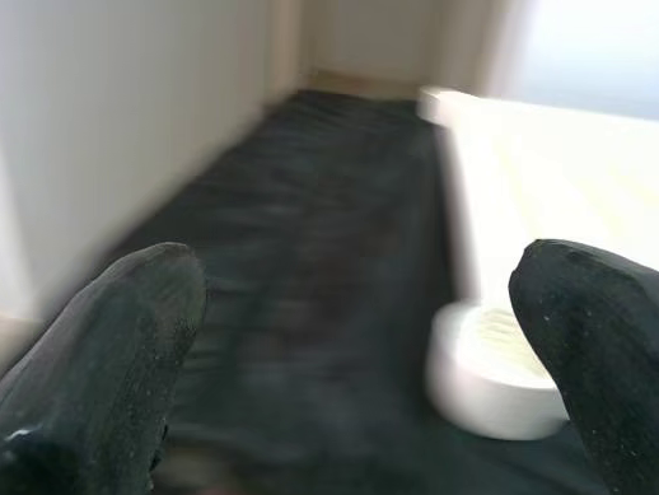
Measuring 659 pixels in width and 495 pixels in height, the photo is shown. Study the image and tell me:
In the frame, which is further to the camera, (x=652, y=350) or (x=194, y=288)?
(x=194, y=288)

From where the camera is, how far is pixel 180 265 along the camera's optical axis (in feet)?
0.290

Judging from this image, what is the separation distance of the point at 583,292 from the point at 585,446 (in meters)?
0.023

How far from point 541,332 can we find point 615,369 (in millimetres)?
21

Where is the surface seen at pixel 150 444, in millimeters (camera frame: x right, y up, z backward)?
(-26, -29, -76)

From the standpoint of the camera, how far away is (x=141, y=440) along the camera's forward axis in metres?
0.072

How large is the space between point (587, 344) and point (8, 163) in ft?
3.492

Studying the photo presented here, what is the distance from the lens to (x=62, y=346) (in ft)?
0.206

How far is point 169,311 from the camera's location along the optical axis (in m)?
0.081

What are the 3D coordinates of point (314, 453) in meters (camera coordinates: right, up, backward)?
(-0.005, -0.081, -0.204)

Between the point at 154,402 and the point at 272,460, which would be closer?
the point at 154,402

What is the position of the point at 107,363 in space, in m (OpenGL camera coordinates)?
(-0.027, -0.014, -0.064)

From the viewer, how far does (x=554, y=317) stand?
87 millimetres

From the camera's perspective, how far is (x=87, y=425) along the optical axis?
59 mm

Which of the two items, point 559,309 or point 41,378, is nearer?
point 41,378

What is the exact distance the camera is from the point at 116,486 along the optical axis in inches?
2.57

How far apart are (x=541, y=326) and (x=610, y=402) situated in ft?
0.068

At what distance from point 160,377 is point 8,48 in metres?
1.010

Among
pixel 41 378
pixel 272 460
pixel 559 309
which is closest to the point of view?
pixel 41 378

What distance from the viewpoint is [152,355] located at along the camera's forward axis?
0.244ft

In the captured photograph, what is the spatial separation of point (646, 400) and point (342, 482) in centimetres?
16.9

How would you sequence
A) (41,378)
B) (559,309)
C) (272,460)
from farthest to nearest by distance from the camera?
(272,460), (559,309), (41,378)

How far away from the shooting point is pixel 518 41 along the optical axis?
723 millimetres
